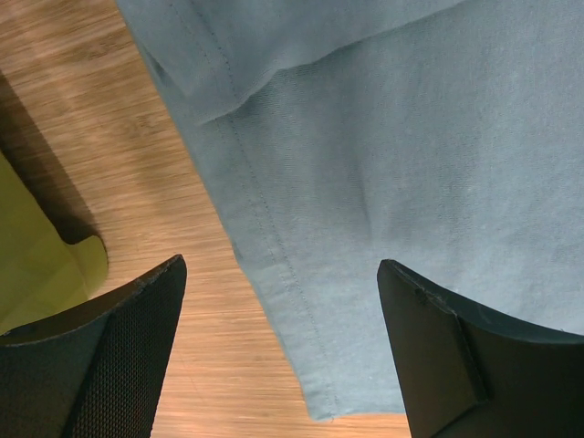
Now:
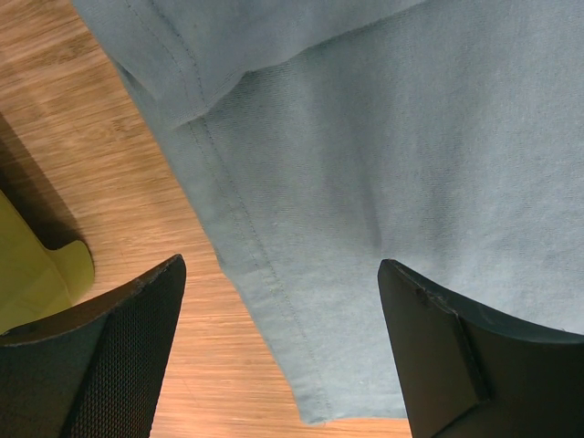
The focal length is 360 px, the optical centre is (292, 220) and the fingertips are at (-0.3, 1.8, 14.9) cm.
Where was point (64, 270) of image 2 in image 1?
[82, 265]
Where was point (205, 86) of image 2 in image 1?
[237, 83]
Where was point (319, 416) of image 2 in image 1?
[328, 412]
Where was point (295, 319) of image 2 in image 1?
[308, 314]
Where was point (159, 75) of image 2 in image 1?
[191, 71]
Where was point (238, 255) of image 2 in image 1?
[256, 249]
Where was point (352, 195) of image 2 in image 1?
[372, 191]
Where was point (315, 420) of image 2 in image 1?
[323, 416]
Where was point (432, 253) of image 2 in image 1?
[447, 247]
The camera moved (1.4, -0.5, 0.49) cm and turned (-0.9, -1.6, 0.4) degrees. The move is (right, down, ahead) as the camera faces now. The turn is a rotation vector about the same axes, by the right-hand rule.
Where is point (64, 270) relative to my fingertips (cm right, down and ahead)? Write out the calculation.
In image 1: (82, 265)
Lens distortion: small
Without the rotation = (82, 265) rotated by (0.9, 1.6, -0.4) degrees = (96, 260)
Parallax in x = 96 - 64 = 32 px
Pixels from centre = 96 - 292 = -196 px
Depth = (focal length * move right - pixels from centre * move ahead) / parallax = (360 * 1.4 - (-196) * 0.49) / 32 = (504 - (-96.04)) / 32 = 600.04 / 32 = 18.8 cm
Right of the camera ~ -12.1 cm
Down from the camera ~ 2.6 cm
Offset = (right, down, depth) - fingertips = (-12.1, 2.6, 18.8) - (-0.3, 1.8, 14.9) = (-11.8, 0.8, 3.9) cm
Would closing now pinch that exact spot? no
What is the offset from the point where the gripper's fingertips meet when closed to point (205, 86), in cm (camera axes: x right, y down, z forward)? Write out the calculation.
In image 1: (237, 83)
Lens distortion: small
Without the rotation = (237, 83) rotated by (0.9, 1.6, -0.4) degrees = (246, 77)
Parallax in x = 246 - 205 = 41 px
Pixels from centre = 246 - 292 = -46 px
Depth = (focal length * move right - pixels from centre * move ahead) / parallax = (360 * 1.4 - (-46) * 0.49) / 41 = (504 - (-22.54)) / 41 = 526.54 / 41 = 12.8 cm
Right of the camera = (x - centre x) * depth / focal length = (205 - 292) * 12.8 / 360 = -3.1 cm
Down from the camera = (y - centre y) * depth / focal length = (86 - 220) * 12.8 / 360 = -4.8 cm
Offset = (right, down, depth) - fingertips = (-3.1, -4.8, 12.8) - (-0.3, 1.8, 14.9) = (-2.8, -6.6, -2.1) cm
Would closing now pinch that exact spot? no
